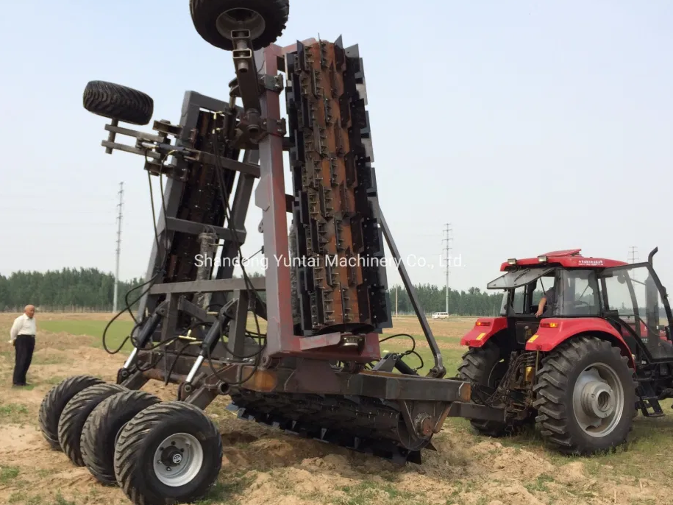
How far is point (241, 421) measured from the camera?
7550 mm

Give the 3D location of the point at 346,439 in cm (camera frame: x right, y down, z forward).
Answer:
(9, 187, 614)

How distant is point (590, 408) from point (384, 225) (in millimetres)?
3055

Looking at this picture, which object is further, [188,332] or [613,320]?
[613,320]

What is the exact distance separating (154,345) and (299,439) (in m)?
1.83

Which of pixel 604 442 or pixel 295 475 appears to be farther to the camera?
pixel 604 442

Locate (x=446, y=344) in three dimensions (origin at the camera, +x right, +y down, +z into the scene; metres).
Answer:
(4.91, 4.08, 27.34)

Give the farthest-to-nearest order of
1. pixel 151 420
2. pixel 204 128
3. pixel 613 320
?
pixel 613 320, pixel 204 128, pixel 151 420

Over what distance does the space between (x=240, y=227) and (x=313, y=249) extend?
2018mm

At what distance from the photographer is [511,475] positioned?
5.49 meters

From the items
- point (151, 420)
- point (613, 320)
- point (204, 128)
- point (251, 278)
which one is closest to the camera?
point (151, 420)

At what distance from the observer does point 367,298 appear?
5010mm

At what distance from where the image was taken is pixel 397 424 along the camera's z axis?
5353 millimetres

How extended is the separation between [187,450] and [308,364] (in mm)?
1151

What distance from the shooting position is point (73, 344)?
71.6ft

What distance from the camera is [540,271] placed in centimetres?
761

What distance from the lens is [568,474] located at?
5460mm

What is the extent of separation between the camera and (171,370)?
5.30 m

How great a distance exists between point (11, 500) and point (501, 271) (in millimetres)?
6284

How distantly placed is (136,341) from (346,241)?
2417 mm

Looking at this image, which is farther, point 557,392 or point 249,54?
point 557,392

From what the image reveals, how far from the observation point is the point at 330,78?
5.20 meters

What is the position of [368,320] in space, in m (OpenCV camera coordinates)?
(0.26, 0.55, 5.00)
